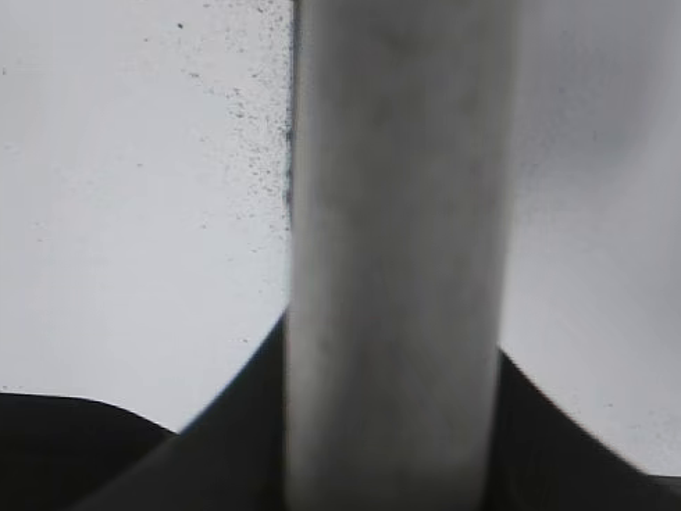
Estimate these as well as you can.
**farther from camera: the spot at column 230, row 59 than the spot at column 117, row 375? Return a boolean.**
false

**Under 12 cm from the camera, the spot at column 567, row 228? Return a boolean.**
false

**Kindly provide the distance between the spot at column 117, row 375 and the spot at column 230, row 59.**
13.8 cm

